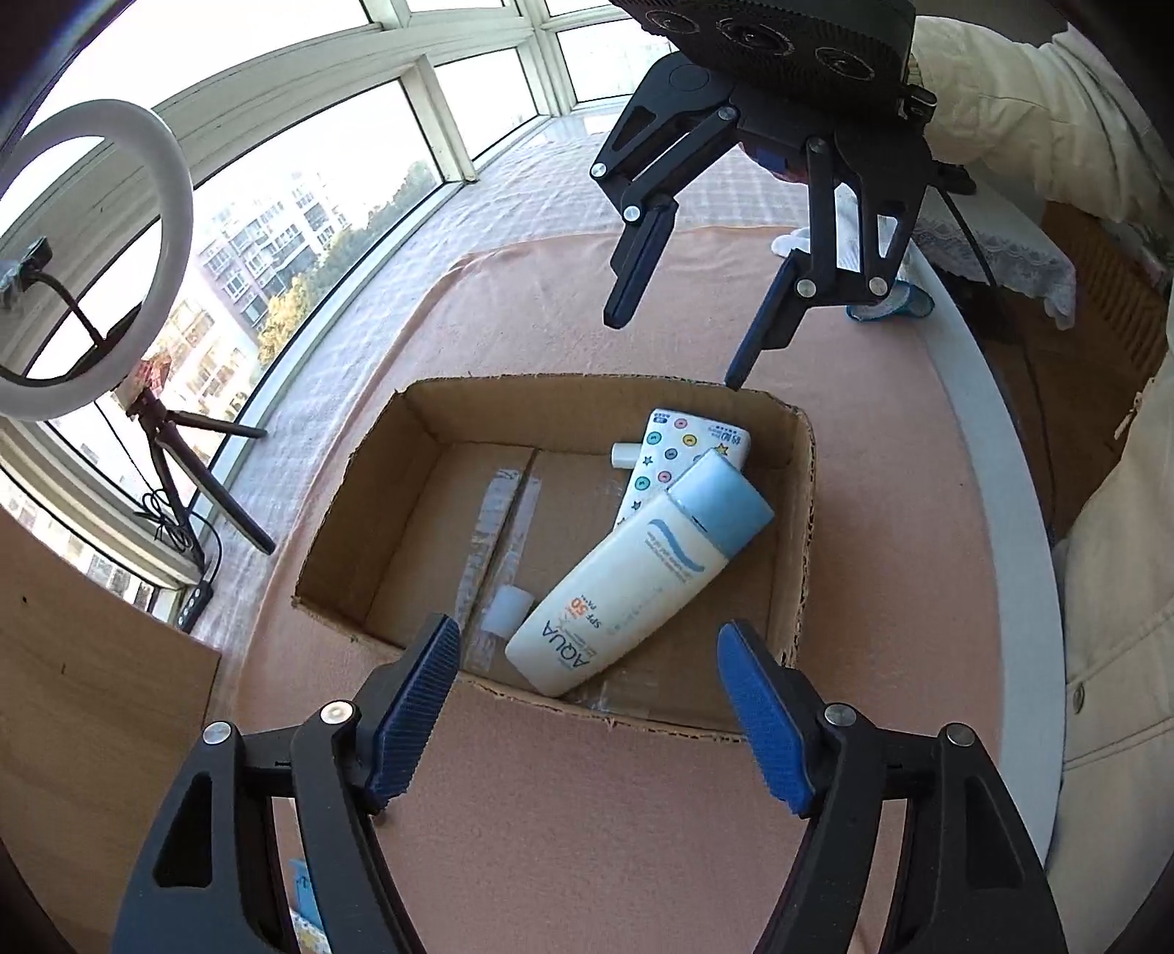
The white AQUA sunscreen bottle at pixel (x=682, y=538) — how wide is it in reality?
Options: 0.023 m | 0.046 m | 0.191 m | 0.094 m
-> 0.046 m
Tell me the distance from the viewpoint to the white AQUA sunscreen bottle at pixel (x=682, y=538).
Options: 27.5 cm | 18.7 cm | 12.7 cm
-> 18.7 cm
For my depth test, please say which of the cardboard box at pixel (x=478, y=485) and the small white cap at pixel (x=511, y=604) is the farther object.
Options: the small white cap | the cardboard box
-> the cardboard box
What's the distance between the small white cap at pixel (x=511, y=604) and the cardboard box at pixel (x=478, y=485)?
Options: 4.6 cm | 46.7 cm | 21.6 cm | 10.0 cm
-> 10.0 cm
